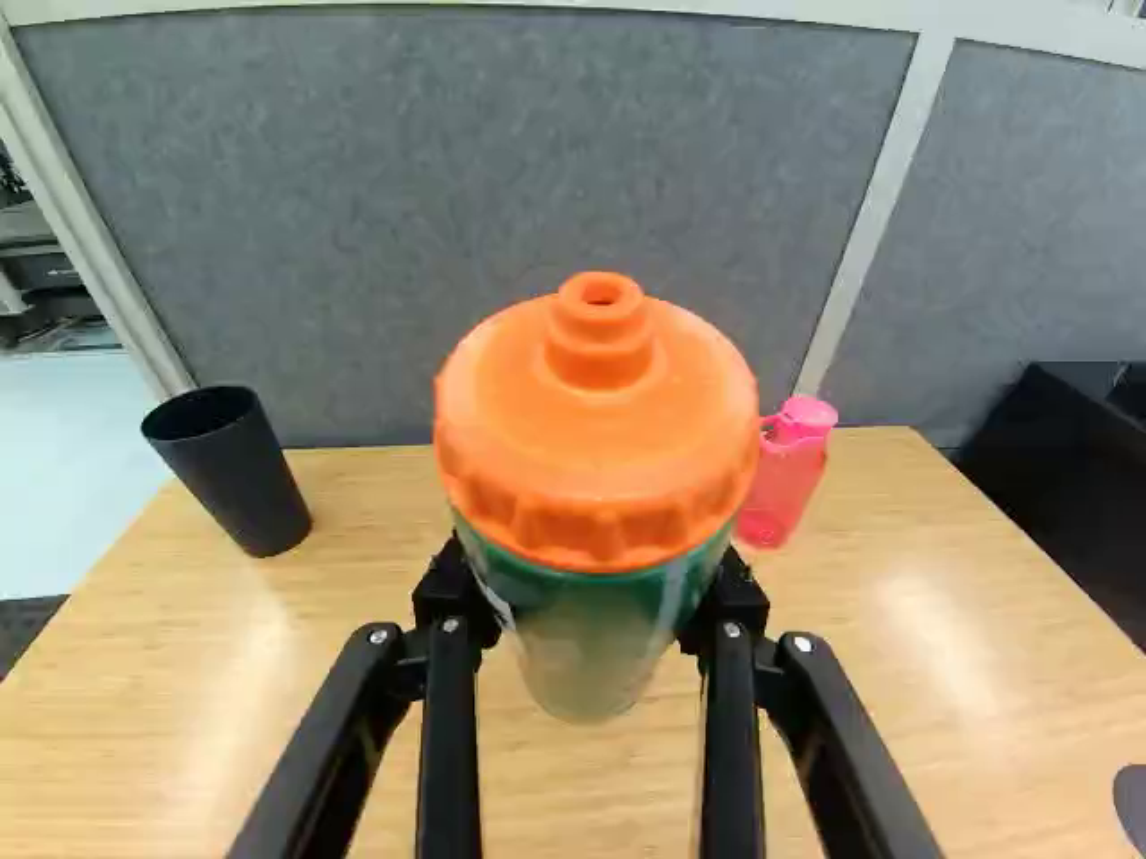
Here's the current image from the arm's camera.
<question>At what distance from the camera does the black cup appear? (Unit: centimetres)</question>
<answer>That's 35.1 cm.</answer>
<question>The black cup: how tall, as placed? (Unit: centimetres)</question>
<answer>Its top is 16.1 cm up.</answer>
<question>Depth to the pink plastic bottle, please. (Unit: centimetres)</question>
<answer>I'd estimate 38.4 cm.</answer>
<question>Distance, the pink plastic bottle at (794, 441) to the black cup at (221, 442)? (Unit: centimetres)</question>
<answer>Approximately 49.2 cm.</answer>
